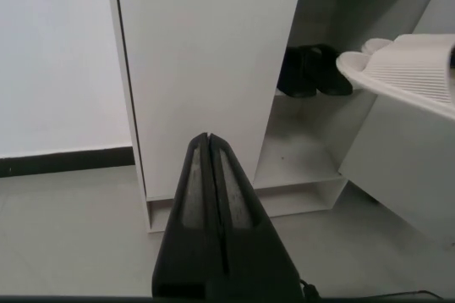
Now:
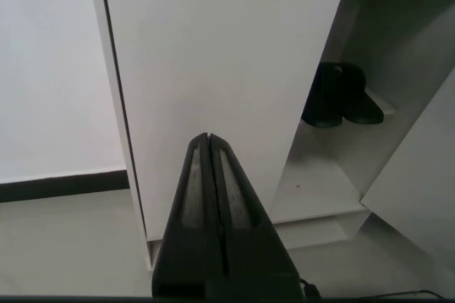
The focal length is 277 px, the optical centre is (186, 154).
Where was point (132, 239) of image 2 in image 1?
[134, 207]
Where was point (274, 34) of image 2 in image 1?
[251, 8]
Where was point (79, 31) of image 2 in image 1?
[89, 16]
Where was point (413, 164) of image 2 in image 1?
[378, 130]
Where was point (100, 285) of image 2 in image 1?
[106, 244]
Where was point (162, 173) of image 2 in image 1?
[163, 129]
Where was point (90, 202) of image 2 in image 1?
[95, 176]
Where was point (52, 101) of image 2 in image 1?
[64, 79]
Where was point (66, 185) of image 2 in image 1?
[74, 160]
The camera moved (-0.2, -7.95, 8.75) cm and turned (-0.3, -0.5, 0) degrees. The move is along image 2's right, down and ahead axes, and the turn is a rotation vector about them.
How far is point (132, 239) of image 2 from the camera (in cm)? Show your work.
Same point in image 1: (134, 207)
Lens distortion: small
Without the rotation = (134, 207) rotated by (0.3, 0.5, 0) degrees = (137, 205)
Disparity in y = 205 - 239 = -34 px
Pixels from centre = 205 - 154 = 51 px
Depth = (focal length * move down - pixels from centre * move ahead) / disparity = (277 * (-7.95) - 51 * 8.75) / (-34) = (-2202.15 - 446.25) / (-34) = -2648.4 / (-34) = 77.9 cm
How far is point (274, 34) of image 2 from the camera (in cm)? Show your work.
Same point in image 1: (251, 8)
Lens distortion: small
Without the rotation = (251, 8) rotated by (0.3, 0.5, 0) degrees = (254, 6)
Disparity in y = 6 - 34 = -28 px
Pixels from centre = 6 - 154 = -148 px
Depth = (focal length * move down - pixels from centre * move ahead) / disparity = (277 * (-7.95) - (-148) * 8.75) / (-28) = (-2202.15 - (-1295)) / (-28) = -907.15 / (-28) = 32.4 cm
